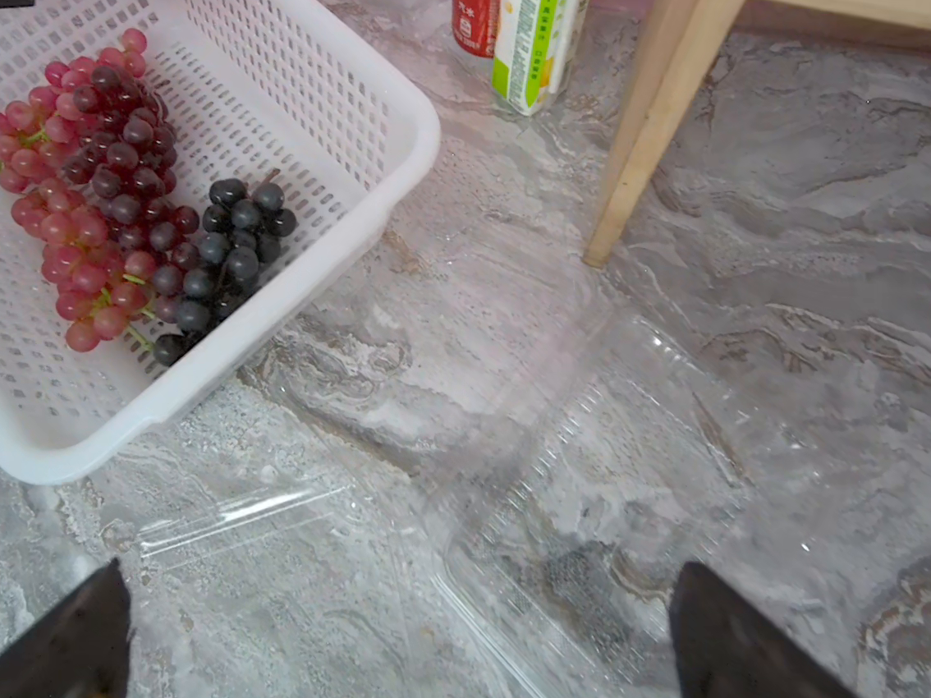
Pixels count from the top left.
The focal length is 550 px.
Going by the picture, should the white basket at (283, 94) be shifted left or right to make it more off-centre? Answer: left
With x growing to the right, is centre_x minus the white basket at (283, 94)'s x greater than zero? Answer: yes
